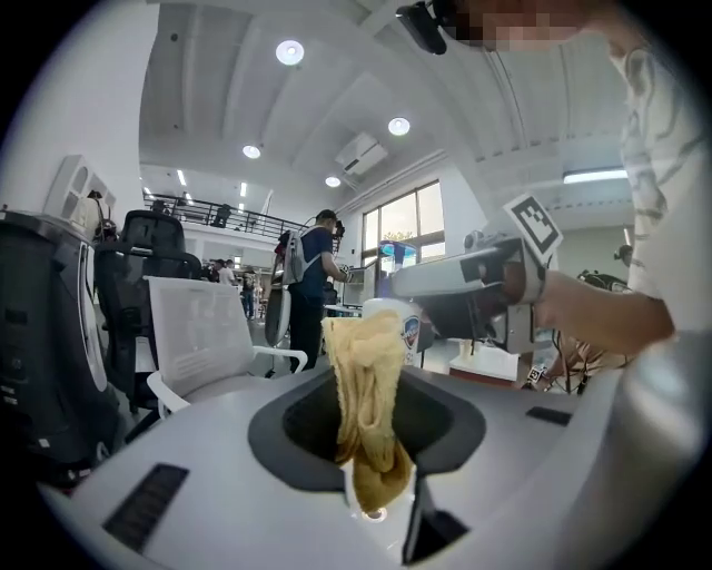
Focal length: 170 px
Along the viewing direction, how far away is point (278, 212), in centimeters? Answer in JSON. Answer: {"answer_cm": 562.3}
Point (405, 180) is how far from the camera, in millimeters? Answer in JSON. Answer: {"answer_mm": 4731}
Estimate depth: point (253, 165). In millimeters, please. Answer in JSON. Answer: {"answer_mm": 4474}
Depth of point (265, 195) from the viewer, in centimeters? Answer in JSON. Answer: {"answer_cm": 546.2}
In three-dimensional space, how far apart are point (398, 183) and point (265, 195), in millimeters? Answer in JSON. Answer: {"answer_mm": 4857}
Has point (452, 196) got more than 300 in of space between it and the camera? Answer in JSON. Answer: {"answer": false}
